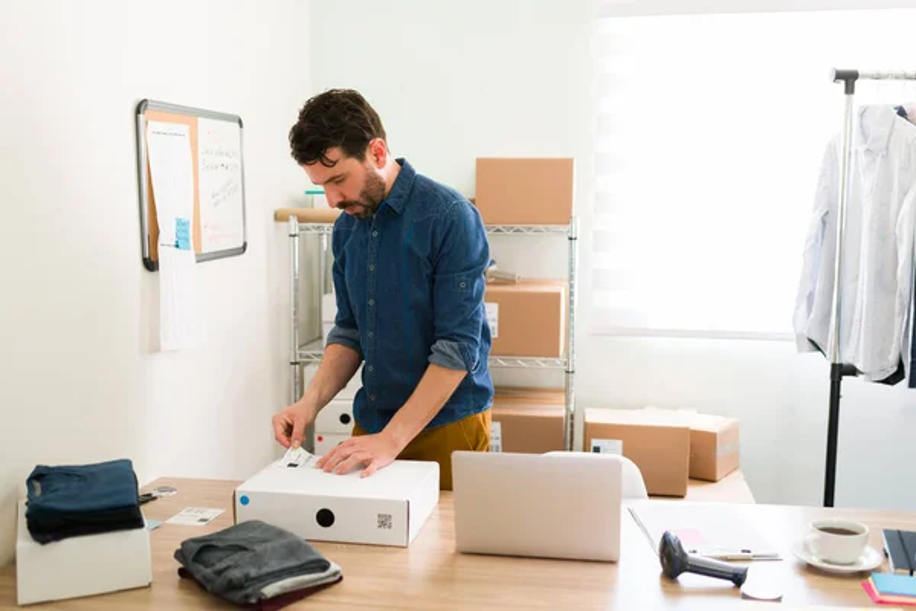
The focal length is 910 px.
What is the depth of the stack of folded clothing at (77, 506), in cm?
167.0
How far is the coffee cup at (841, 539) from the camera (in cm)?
166.1
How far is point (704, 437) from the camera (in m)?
3.369
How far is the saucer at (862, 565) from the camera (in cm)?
166.2
